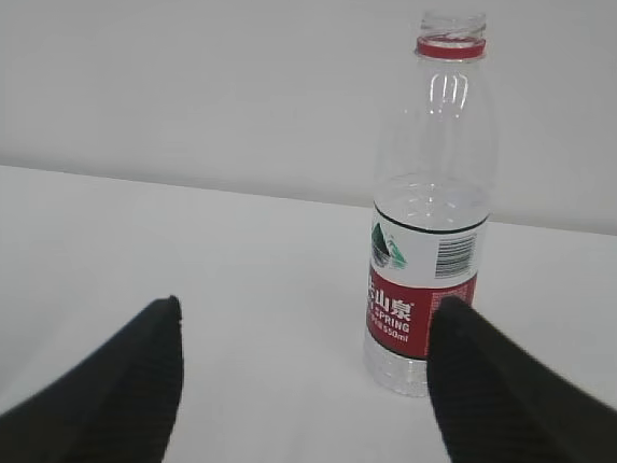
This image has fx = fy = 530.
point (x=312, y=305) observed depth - 41.0 centimeters
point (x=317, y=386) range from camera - 34.3 centimeters
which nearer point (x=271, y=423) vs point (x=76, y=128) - Point (x=271, y=423)
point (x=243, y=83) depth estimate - 51.8 centimeters
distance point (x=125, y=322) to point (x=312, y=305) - 14.0 centimeters
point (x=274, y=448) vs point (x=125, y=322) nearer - Point (x=274, y=448)
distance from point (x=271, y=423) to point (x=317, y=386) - 3.9 centimeters
